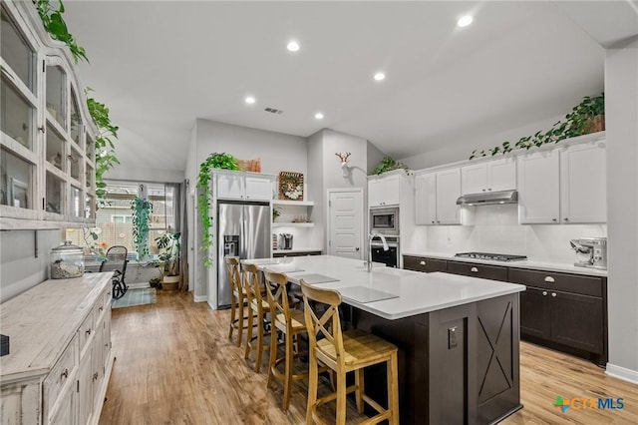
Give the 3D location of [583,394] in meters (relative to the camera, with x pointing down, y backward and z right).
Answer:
(1.46, -2.40, 2.12)

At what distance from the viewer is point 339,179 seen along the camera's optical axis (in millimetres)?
5926

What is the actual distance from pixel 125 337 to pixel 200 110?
11.3 ft

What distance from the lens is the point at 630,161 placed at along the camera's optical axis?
261 centimetres

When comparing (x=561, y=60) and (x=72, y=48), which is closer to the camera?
(x=72, y=48)

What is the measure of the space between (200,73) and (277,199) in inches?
107

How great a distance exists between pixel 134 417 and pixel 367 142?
5.55 meters

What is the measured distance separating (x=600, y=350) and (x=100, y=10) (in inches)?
219

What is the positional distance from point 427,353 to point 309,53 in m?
3.21

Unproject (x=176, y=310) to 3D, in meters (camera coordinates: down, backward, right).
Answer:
(1.61, -4.91, -2.33)

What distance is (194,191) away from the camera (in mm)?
5582

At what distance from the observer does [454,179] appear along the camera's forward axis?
183 inches

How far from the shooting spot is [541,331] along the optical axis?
3291mm

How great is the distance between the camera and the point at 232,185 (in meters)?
5.01

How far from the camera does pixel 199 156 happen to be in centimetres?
528

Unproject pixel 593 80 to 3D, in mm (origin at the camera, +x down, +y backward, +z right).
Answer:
(-1513, -3430, 3146)

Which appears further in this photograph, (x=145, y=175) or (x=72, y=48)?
(x=145, y=175)

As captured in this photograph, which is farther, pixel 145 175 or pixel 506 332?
pixel 145 175

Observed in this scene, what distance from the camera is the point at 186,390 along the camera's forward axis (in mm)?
2508

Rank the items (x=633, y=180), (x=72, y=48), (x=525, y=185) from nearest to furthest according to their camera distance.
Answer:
(x=72, y=48) < (x=633, y=180) < (x=525, y=185)

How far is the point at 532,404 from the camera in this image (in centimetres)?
226

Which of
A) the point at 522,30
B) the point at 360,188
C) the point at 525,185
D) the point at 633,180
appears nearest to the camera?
the point at 633,180

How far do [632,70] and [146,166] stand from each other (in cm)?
789
